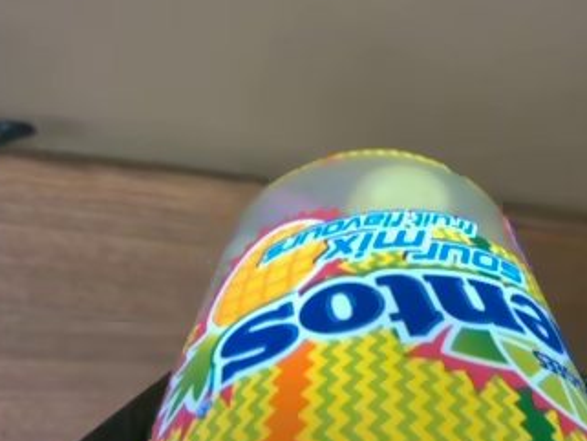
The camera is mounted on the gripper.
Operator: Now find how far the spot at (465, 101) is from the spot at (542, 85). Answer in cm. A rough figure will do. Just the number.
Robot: 5
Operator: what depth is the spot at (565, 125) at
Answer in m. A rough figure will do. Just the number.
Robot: 0.37
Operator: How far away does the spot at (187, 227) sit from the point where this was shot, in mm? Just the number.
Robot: 345
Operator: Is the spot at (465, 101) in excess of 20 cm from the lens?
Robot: yes
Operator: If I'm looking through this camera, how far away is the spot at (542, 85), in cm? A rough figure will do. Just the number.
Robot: 33
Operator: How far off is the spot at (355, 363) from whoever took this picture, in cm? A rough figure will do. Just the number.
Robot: 6
